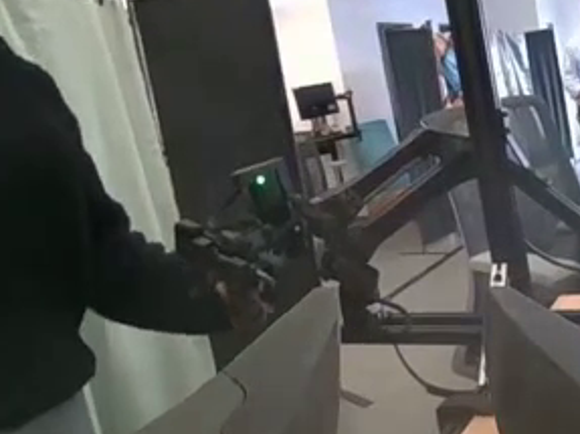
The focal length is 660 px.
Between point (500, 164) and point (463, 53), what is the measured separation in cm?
13.9

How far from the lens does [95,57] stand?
8.235 ft

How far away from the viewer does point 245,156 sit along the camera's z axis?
2730 mm

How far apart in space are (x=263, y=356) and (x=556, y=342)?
37 millimetres

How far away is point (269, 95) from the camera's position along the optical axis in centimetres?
276.9

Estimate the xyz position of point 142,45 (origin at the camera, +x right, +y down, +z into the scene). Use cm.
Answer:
(-59.4, -70.5, 273.0)

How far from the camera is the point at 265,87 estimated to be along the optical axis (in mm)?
2769

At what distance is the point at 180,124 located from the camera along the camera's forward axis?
2.70 m

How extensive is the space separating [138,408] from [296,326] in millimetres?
2361

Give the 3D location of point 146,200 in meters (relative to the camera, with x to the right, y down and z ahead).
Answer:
(-0.538, -0.064, 2.571)

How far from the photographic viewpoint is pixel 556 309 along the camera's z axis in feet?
2.73

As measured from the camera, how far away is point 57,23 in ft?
7.88

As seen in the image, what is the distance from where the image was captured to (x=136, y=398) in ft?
7.56

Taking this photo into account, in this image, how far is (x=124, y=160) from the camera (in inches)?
98.38

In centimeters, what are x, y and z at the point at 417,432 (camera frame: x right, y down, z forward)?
(13.1, 22.0, 66.3)
